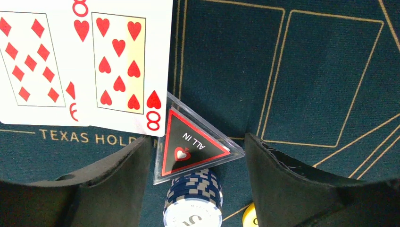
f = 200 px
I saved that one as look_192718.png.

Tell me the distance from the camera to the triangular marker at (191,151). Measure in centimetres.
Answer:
14.3 centimetres
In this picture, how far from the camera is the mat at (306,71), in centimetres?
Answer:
13.4 centimetres
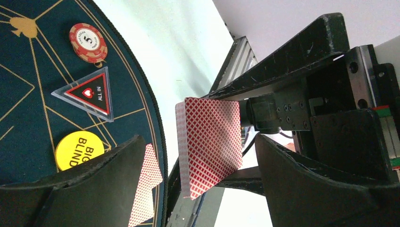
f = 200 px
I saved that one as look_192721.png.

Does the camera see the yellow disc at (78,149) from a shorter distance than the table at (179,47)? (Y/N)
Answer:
Y
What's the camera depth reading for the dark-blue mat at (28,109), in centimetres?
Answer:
20.0 centimetres
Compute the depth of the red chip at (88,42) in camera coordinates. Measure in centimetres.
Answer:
24.8 centimetres
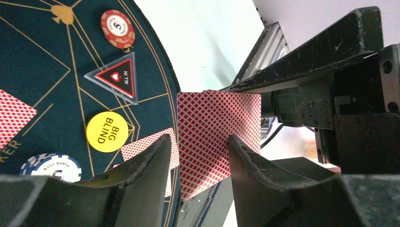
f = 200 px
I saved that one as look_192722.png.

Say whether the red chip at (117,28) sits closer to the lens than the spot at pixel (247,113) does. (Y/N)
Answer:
N
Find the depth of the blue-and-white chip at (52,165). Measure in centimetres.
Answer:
18.8 centimetres
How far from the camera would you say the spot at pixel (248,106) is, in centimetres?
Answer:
17.3 centimetres
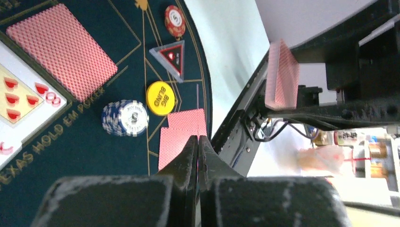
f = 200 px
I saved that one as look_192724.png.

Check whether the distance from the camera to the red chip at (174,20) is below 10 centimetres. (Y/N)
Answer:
N
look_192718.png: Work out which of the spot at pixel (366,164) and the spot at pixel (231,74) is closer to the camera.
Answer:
The spot at pixel (231,74)
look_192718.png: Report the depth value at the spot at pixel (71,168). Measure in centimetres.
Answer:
15.7 centimetres
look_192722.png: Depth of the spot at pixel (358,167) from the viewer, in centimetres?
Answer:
11.7 centimetres
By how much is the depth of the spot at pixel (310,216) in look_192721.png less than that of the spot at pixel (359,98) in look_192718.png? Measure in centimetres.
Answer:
6.8 centimetres
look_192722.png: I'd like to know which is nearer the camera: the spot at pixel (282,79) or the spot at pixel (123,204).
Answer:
The spot at pixel (123,204)
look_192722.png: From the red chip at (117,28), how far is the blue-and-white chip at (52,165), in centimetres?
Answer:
17.9 centimetres
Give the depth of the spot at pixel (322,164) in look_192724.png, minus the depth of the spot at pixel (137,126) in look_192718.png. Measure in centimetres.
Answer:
58.1 centimetres
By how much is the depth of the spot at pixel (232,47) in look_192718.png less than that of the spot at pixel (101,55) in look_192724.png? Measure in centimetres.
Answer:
11.9 centimetres
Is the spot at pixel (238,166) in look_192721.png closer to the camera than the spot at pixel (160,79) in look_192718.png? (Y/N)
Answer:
N
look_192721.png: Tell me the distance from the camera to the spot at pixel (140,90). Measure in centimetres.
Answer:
30.8 centimetres
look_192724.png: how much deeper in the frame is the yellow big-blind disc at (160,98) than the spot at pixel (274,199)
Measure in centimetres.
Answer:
27.1 centimetres
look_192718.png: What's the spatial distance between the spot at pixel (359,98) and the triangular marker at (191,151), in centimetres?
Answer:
12.4 centimetres
